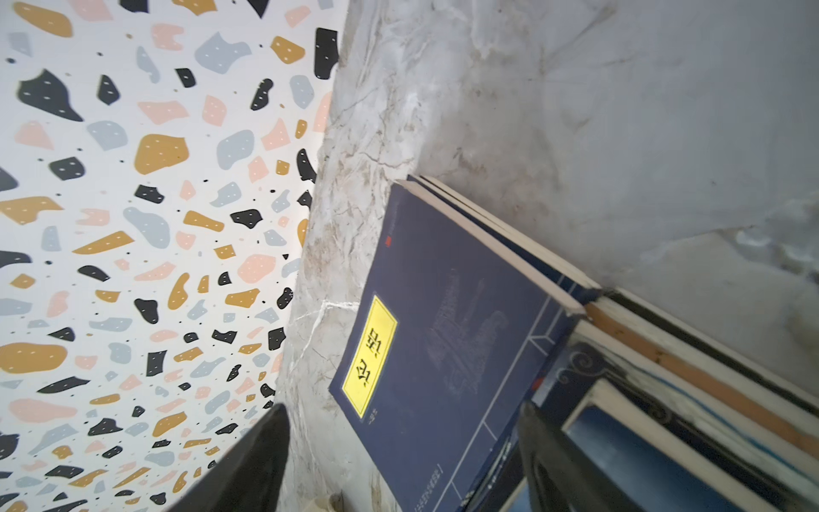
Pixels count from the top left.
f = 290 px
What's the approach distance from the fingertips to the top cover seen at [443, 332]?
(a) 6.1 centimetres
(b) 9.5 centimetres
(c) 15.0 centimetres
a
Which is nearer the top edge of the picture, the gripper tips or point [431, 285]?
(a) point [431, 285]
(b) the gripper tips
a
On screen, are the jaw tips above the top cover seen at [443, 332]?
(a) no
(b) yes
a
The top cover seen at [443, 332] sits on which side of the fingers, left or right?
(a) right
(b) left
a
